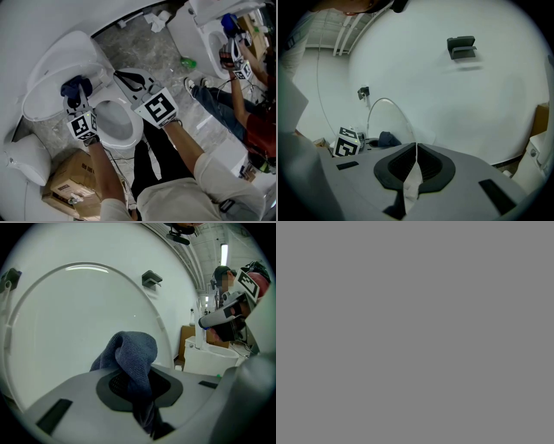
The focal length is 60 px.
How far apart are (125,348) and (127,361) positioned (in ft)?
0.05

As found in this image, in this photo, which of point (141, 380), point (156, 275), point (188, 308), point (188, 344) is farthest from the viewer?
point (188, 308)

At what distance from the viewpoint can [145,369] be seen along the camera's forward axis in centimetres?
6.7

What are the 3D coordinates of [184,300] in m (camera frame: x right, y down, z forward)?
(0.909, -0.642, 1.056)

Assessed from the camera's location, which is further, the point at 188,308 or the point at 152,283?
the point at 188,308

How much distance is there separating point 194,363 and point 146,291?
3.015 ft

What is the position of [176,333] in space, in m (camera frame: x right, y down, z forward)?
(0.595, 0.021, 0.920)

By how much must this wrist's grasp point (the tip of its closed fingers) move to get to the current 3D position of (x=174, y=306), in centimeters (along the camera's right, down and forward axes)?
(49.8, -42.6, 69.0)

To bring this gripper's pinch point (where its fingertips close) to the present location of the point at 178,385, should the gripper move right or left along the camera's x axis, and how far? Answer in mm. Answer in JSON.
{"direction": "right", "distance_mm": 27}

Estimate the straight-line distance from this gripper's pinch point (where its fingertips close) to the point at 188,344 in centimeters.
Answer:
77.3

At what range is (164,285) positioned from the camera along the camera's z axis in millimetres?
634

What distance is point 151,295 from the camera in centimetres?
52.8

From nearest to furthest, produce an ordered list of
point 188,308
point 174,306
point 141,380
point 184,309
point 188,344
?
1. point 141,380
2. point 188,344
3. point 174,306
4. point 184,309
5. point 188,308

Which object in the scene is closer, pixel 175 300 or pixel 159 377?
pixel 159 377

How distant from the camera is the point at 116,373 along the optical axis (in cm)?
6.4

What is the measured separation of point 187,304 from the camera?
123.8 cm

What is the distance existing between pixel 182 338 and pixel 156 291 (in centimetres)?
89.7

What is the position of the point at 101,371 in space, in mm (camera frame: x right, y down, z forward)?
(-42, 46, 63)

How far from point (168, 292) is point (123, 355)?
91.4 centimetres

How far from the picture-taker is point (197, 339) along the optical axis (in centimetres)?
53.8

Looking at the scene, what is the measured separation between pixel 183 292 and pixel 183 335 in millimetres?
860

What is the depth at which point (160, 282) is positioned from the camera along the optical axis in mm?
584

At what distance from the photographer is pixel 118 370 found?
0.235 ft

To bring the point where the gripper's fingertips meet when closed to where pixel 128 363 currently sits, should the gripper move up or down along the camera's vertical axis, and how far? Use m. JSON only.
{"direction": "up", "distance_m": 0.019}

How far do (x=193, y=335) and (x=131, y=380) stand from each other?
1.19 metres

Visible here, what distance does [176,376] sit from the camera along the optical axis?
56 millimetres

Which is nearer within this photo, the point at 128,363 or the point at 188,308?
the point at 128,363
